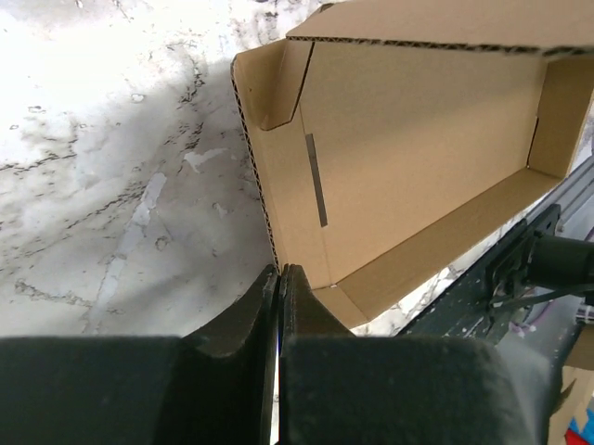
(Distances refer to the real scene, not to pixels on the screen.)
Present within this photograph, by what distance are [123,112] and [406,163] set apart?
0.151m

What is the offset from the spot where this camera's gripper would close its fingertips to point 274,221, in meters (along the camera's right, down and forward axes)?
(-0.005, -0.021, 0.016)

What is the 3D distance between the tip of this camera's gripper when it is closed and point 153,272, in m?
0.055

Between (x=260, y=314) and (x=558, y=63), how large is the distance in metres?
0.286

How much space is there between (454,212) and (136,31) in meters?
0.219

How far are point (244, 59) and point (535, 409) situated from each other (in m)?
0.706

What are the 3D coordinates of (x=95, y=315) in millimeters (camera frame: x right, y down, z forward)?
(-80, 35, 141)

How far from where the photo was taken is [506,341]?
17.53 inches

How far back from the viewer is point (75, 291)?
0.135 metres

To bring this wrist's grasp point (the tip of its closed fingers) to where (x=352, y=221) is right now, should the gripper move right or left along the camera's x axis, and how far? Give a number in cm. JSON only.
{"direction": "right", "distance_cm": 3.6}

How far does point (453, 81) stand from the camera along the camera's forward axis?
213 millimetres

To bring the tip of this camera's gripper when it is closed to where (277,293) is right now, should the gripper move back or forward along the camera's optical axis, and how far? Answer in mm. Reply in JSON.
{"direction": "back", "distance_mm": 37}

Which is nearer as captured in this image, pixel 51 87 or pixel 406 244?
pixel 51 87

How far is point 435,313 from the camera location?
322 mm

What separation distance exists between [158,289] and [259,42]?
120 mm

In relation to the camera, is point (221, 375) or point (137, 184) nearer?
point (221, 375)

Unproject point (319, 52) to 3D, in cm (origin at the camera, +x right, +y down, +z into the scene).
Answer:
(0.8, -7.7, 15.9)

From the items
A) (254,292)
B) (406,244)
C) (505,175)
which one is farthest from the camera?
(505,175)

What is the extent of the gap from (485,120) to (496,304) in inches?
8.54

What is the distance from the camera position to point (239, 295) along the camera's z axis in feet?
0.603

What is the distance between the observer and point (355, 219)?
0.673ft

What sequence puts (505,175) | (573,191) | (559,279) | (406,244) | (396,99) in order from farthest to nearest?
(573,191)
(559,279)
(505,175)
(406,244)
(396,99)

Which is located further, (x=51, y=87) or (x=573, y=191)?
(x=573, y=191)

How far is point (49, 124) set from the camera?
12.1 centimetres

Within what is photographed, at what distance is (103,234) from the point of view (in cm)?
13.8

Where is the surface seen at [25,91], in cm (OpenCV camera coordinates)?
(-8.9, -4.4, 11.6)

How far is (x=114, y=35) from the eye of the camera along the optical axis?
0.423ft
